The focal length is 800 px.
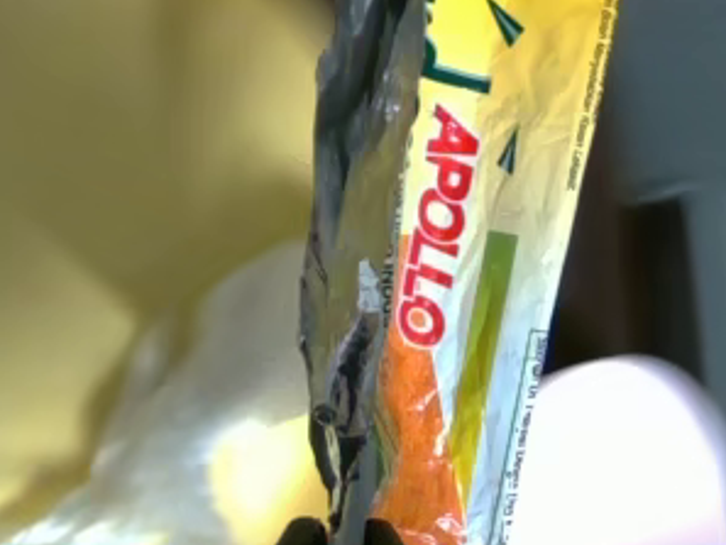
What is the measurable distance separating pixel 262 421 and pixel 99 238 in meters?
0.058

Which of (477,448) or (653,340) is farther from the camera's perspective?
(653,340)

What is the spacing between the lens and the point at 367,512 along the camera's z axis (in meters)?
0.093

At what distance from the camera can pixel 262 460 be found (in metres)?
0.190

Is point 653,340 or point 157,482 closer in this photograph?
point 157,482

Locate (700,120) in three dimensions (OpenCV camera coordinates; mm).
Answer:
(114, -52, 274)

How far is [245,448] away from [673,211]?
175 mm

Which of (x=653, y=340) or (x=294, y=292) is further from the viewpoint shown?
(x=653, y=340)

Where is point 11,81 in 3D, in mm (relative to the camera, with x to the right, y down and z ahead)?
(-74, -40, 165)

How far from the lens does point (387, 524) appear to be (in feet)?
0.293

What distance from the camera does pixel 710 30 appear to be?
274 mm

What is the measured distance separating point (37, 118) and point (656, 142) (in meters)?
0.210

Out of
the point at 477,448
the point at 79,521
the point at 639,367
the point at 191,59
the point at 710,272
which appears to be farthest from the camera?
the point at 710,272

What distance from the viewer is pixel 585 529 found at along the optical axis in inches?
9.76

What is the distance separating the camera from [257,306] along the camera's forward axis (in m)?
0.197

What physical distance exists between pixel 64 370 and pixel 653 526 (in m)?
0.176

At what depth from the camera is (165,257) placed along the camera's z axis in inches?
7.19

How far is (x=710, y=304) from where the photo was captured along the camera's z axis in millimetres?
268

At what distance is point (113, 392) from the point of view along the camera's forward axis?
17.2cm

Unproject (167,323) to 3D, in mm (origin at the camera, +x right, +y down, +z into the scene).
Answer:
(-45, 12, 182)

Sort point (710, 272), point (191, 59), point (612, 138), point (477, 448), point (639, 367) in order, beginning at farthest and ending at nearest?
point (612, 138) > point (710, 272) > point (639, 367) > point (191, 59) > point (477, 448)

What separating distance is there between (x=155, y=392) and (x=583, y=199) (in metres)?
0.169

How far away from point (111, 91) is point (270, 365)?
0.075m
